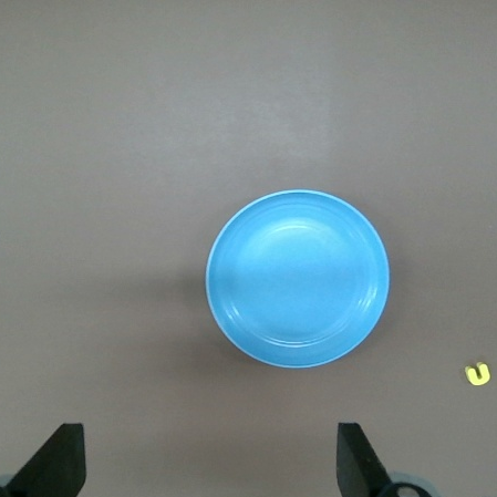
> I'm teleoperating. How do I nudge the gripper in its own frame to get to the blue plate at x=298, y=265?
right by 0.075 m, up by 0.040 m, forward by 0.320 m
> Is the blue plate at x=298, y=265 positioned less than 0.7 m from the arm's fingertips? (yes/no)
yes
